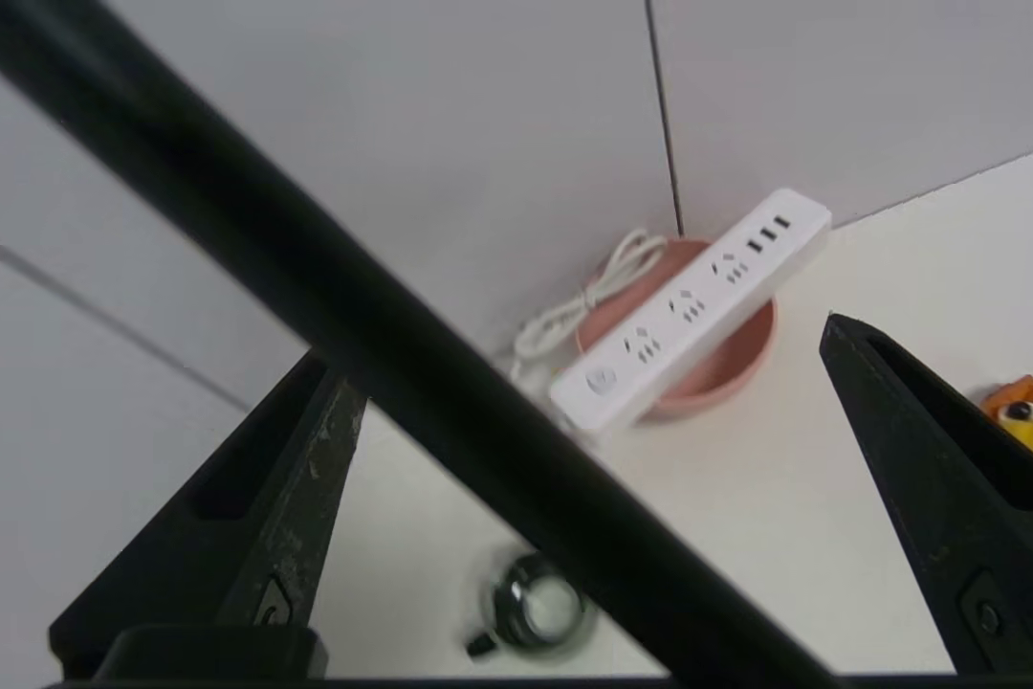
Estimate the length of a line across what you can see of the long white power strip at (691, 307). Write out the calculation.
Physical span ≈ 5.4 cm
Opposite edges: (670, 282), (720, 342)
Span in the image = √((720 − 670)² + (342 − 282)²) = 78 px
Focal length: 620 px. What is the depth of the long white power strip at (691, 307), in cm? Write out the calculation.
Depth = focal length × physical span ÷ span in the image = 620 × 5.4 ÷ 78 = 42.9 cm
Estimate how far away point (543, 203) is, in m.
0.449
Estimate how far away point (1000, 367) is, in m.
0.448
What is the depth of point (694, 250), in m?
0.511
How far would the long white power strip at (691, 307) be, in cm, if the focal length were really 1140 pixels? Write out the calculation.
Depth = focal length × physical span ÷ span in the image = 1140 × 5.4 ÷ 78 = 78.9 cm
